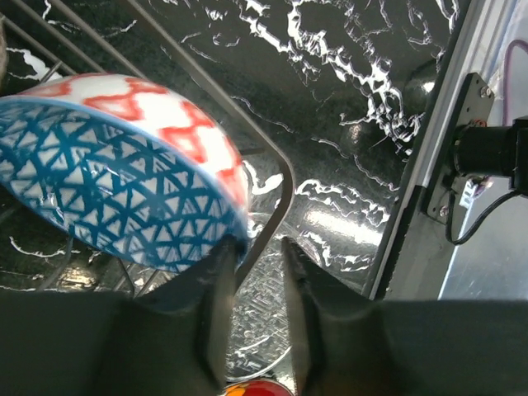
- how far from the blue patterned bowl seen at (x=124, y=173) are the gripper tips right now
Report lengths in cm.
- Estimated at 7.9 cm.
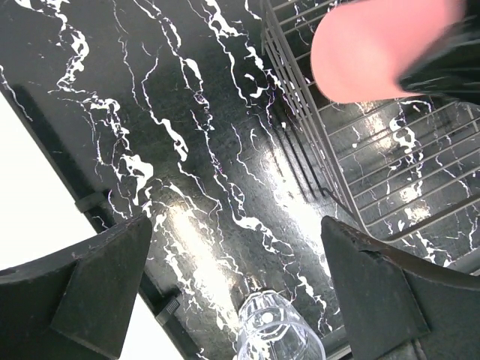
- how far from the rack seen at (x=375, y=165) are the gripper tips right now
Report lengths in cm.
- Estimated at 26.9 cm.
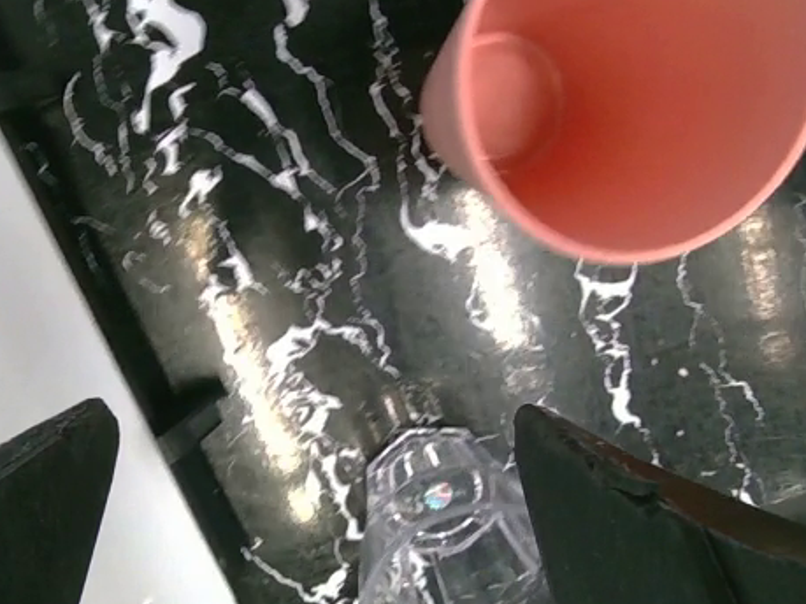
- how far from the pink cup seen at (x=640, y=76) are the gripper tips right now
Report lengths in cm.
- Estimated at 15.7 cm.
